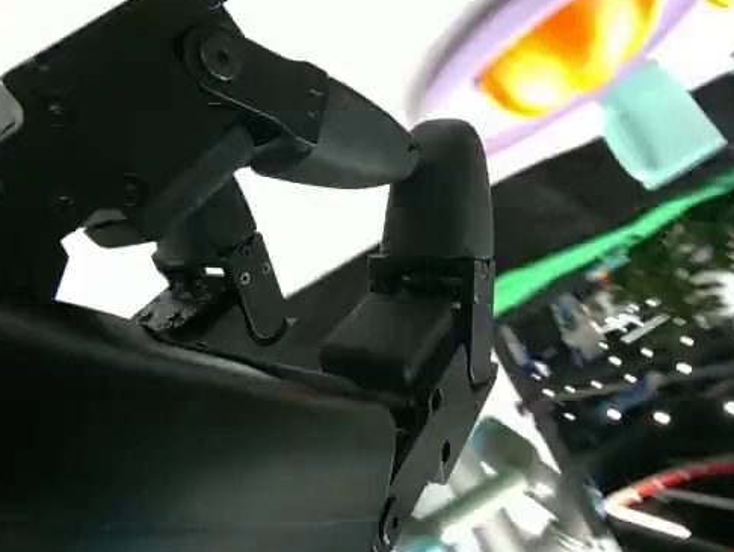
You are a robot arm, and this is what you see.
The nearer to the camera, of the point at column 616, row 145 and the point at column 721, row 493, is the point at column 616, row 145.
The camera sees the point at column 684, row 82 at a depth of 0.67 metres.
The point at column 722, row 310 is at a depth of 4.01 metres.
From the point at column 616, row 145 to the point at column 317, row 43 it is 0.36 metres.
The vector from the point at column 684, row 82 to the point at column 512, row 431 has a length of 1.03 metres.
